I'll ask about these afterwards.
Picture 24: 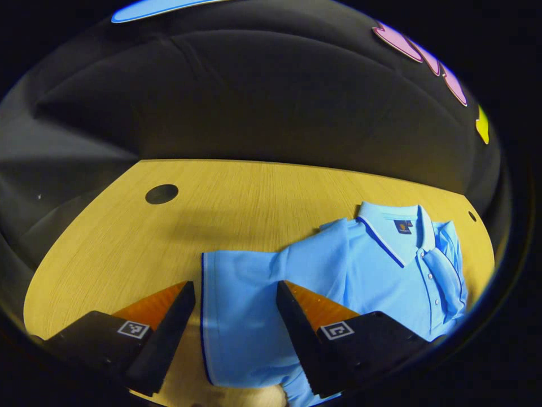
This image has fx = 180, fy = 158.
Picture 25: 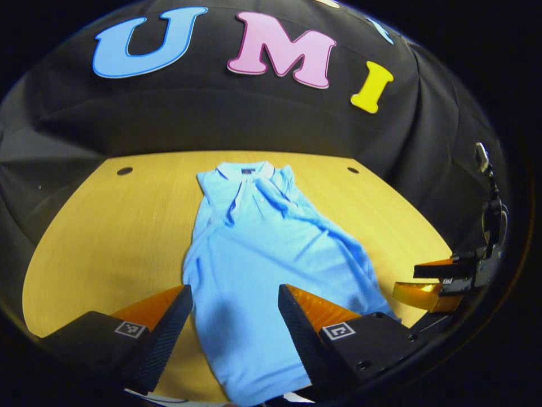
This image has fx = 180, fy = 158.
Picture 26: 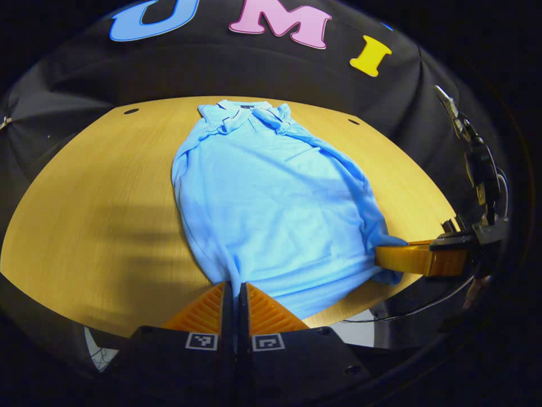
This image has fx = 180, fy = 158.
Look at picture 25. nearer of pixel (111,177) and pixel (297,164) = pixel (111,177)
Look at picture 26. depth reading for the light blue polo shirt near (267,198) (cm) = 21
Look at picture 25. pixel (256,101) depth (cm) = 46
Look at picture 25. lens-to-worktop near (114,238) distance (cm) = 21
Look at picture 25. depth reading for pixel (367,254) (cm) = 27
